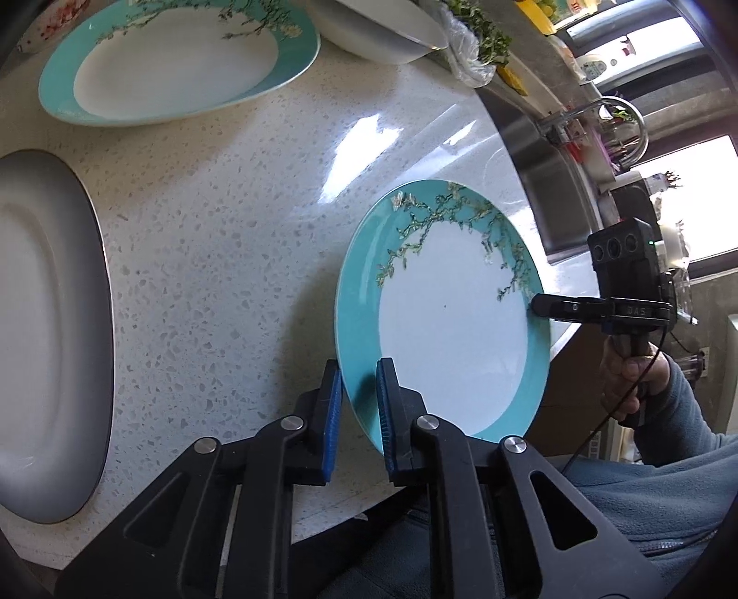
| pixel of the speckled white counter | (221,221) |
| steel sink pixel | (544,152) |
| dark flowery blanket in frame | no |
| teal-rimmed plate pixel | (452,317) |
